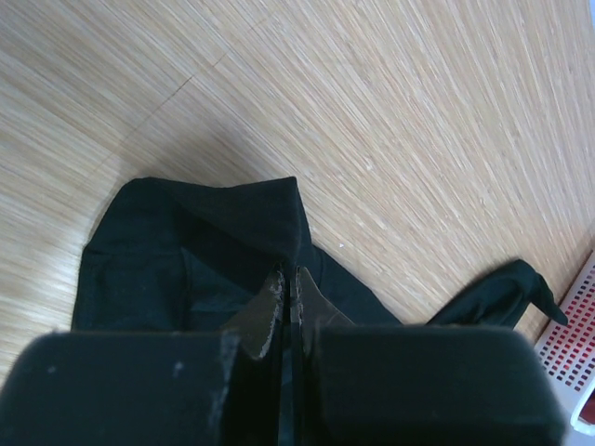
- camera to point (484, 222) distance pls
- about 44 cm
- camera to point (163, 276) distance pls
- about 24 cm
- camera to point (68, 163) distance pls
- about 20 cm
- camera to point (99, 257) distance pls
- about 22 cm
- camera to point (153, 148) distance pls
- about 22 cm
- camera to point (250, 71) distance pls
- about 23 cm
